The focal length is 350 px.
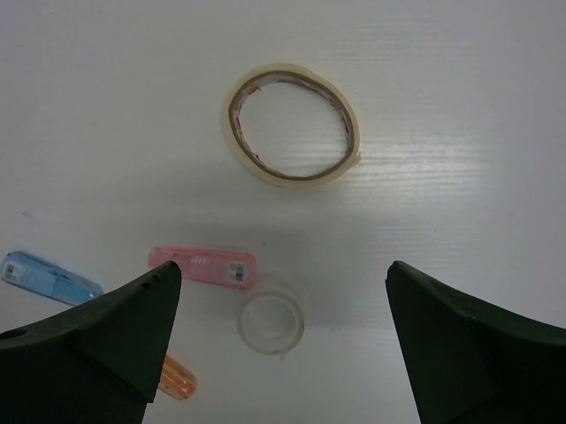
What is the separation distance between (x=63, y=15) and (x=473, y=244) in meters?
0.351

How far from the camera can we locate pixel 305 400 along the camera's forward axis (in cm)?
27.5

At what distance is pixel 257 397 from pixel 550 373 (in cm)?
26.2

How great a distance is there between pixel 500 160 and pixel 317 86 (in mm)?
139

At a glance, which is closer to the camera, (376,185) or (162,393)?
(376,185)

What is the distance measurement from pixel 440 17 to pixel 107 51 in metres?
0.244

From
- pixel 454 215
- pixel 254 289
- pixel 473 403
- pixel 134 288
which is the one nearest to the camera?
pixel 473 403

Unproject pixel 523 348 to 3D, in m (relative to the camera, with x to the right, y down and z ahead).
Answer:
(0.044, 0.025, 0.064)

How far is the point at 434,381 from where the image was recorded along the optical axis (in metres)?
0.102

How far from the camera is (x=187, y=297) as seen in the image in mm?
275

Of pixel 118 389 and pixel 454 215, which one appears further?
pixel 454 215

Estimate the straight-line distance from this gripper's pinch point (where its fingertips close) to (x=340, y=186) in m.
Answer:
0.122

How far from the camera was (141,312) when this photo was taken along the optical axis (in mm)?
108

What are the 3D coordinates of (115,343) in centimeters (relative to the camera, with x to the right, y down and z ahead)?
(-4.6, 3.4, 9.1)

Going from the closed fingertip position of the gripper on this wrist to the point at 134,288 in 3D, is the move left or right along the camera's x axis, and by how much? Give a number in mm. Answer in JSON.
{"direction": "left", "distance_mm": 46}

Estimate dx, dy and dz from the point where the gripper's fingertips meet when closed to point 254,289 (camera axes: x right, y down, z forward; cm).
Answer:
(-2.4, 3.5, 12.1)

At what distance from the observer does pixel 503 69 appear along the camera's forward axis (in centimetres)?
23.6

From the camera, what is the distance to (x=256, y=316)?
0.271 m

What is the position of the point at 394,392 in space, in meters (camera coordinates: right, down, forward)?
(0.083, 0.138, 0.267)

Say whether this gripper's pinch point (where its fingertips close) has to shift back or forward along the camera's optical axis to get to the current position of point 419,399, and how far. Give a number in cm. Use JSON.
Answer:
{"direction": "back", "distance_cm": 3.6}

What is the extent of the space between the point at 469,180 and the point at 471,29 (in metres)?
0.103

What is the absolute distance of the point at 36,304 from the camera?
0.289 metres

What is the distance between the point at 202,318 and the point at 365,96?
20.9 cm

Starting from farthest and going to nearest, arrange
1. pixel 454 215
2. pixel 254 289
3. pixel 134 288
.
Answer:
pixel 254 289
pixel 454 215
pixel 134 288

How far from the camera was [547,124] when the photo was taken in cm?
23.7

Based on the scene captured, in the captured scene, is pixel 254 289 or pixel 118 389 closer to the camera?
pixel 118 389

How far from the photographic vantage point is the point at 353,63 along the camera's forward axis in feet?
0.804
